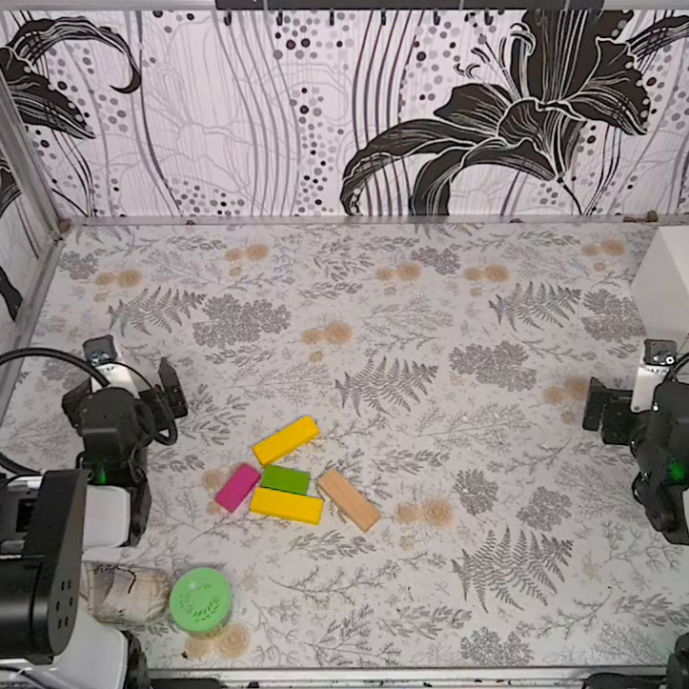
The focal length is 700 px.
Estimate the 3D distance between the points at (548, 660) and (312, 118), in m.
0.820
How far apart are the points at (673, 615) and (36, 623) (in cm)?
71.2
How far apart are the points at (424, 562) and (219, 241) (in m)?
0.631
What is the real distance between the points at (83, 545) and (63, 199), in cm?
79.9
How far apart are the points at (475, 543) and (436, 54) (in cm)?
68.7
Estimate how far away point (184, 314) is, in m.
1.109
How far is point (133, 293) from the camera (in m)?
1.136
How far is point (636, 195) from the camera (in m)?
1.244
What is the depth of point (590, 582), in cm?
84.4
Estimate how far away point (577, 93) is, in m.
1.095
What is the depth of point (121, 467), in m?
0.736
